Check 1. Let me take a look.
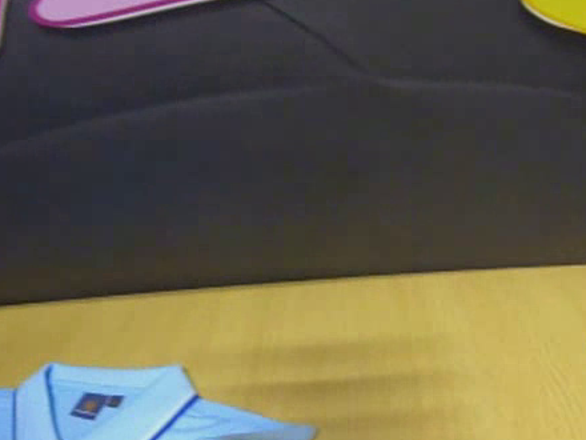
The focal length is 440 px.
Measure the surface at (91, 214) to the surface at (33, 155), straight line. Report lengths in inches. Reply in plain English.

Close to 3.2 in.

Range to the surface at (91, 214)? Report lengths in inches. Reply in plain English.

It's about 13.9 in away.

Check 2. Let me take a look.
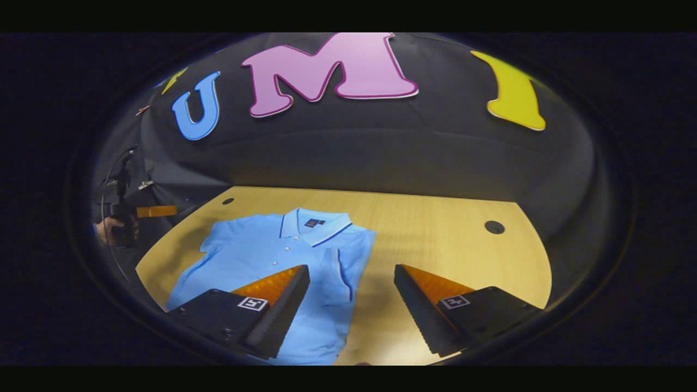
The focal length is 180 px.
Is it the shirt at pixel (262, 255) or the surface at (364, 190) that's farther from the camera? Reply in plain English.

The surface at (364, 190) lies farther out.

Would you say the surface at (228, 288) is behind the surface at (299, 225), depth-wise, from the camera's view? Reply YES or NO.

NO

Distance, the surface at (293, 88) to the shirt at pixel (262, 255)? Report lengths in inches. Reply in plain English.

My estimate is 16.0 in.

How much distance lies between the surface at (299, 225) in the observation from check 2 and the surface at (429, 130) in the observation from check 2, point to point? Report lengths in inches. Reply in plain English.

~14.8 in

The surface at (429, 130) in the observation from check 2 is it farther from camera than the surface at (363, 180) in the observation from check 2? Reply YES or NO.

NO

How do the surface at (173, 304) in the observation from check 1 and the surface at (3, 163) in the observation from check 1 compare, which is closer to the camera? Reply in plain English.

The nearer one is the surface at (3, 163) in the observation from check 1.

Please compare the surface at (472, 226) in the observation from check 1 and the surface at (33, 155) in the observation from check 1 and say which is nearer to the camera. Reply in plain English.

The surface at (33, 155) in the observation from check 1, by the look of it.

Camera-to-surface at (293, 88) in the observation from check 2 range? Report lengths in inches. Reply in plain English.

Roughly 10.7 in from the viewpoint.

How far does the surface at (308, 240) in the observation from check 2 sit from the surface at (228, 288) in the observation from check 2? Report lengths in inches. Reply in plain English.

They're about 8.2 in apart.

